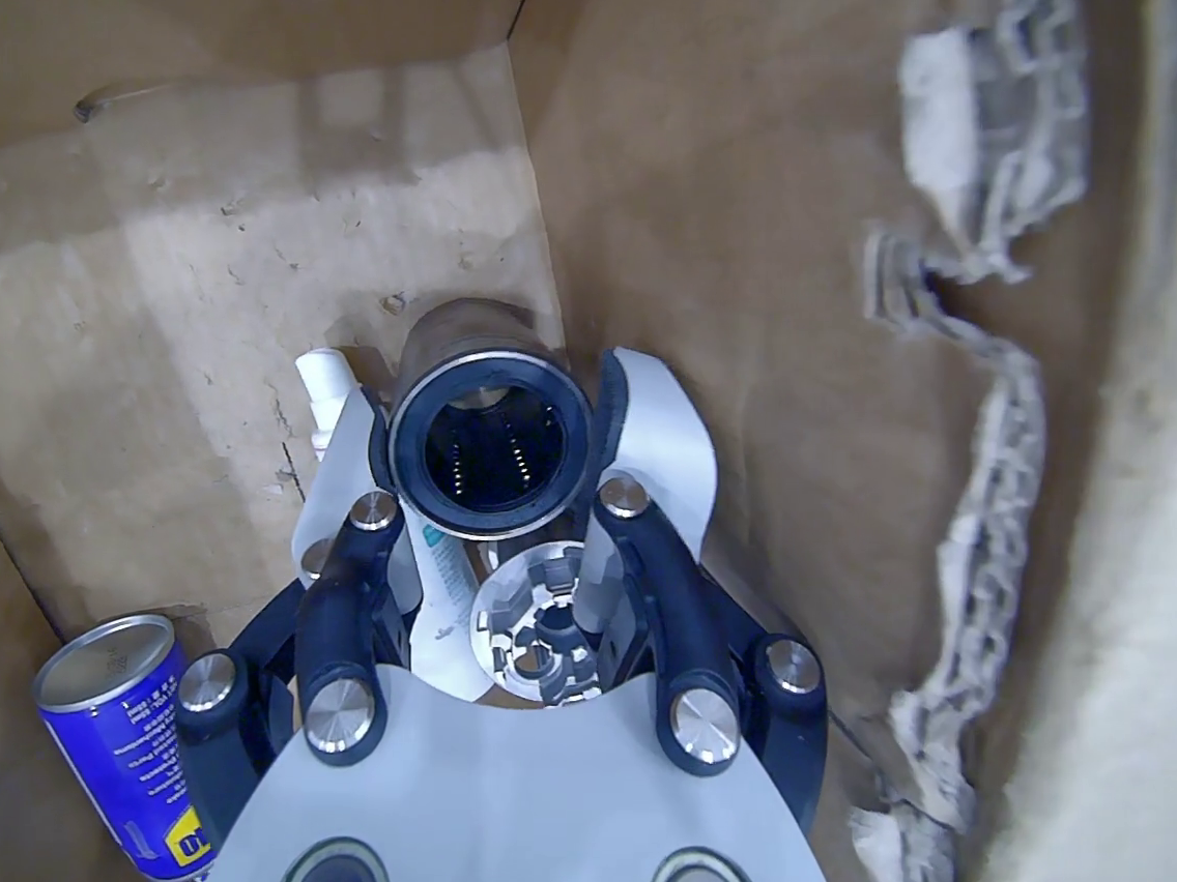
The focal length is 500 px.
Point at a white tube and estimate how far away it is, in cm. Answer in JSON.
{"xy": [327, 384], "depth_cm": 16.5}
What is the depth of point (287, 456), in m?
0.18
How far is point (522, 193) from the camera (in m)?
0.18
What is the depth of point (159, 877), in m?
0.17
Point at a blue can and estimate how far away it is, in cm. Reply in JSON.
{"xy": [126, 738], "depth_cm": 15.8}
